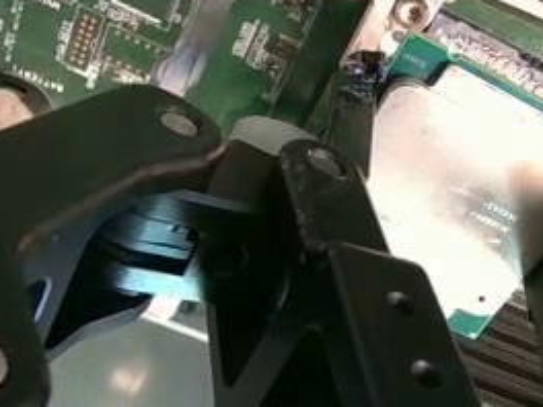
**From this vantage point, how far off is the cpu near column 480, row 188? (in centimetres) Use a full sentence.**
The cpu near column 480, row 188 appears at a camera distance of 15.1 cm.

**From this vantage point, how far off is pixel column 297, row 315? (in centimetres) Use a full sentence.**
Pixel column 297, row 315 appears at a camera distance of 9.8 cm.

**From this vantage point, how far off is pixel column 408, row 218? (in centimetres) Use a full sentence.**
Pixel column 408, row 218 appears at a camera distance of 15.3 cm.

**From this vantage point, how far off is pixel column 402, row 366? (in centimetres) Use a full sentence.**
Pixel column 402, row 366 appears at a camera distance of 8.0 cm.

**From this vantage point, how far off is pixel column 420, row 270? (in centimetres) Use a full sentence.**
Pixel column 420, row 270 appears at a camera distance of 9.8 cm.

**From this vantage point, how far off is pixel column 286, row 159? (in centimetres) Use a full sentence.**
Pixel column 286, row 159 appears at a camera distance of 11.9 cm.

